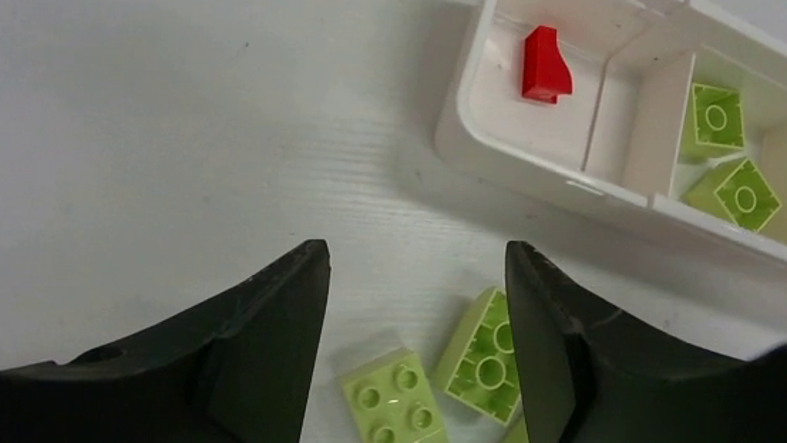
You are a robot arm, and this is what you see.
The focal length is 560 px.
<question>How far ahead of the fingertips, along the approach axis, is the tray at [478, 136]? Answer in a sentence.</question>
<answer>The gripper's remaining advance to be level with the tray at [478, 136] is 5.9 cm.</answer>
<question>Which side of the fingers is the tray at [478, 136] on, and how far over? Answer in a sentence.</question>
<answer>The lateral shift required before the jaws line up with the tray at [478, 136] is 1.8 cm right.</answer>
